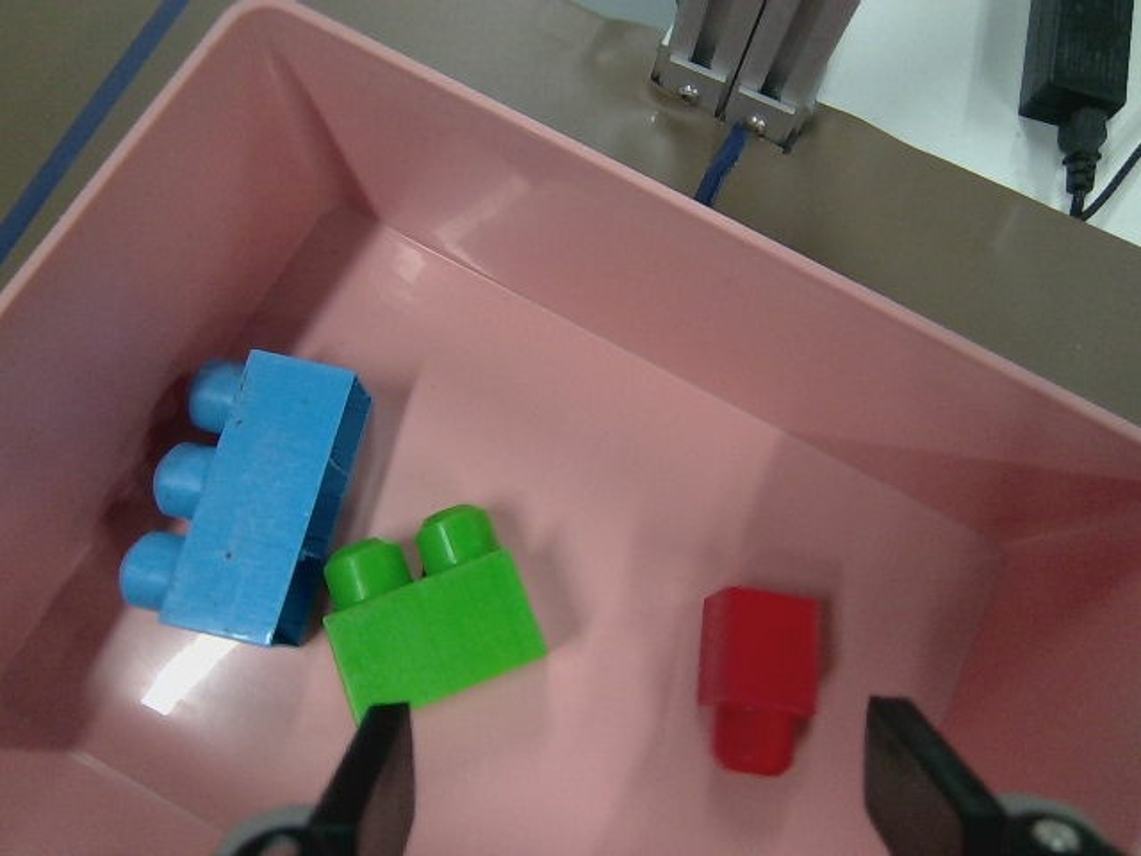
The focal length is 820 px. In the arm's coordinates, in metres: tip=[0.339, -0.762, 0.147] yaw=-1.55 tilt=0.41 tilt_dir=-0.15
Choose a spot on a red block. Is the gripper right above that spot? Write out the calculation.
Red block: pixel (758, 673)
Spot straight below the gripper: (582, 715)
Gap right in the image ≈ 0.057 m
Gap up in the image ≈ 0.013 m
Image right, in the arm's axes = (cos(yaw), sin(yaw)) = (cos(-1.55), sin(-1.55)) = (0.021, -1.000)
Image up, in the arm's axes = (-sin(yaw), cos(yaw)) = (1.000, 0.021)
Move = gap right × image right + gap up × image up = 0.057 × (0.021, -1.000) + 0.013 × (1.000, 0.021) = (0.014, -0.057) m
Goal = tip + move = (0.339, -0.762) + (0.014, -0.057) = (0.353, -0.819) m
Distance to move = √(0.014² + (-0.057)²) = 0.059 m
Lined up (within 0.02 m)? 0.059 ≥ 0.02, so no
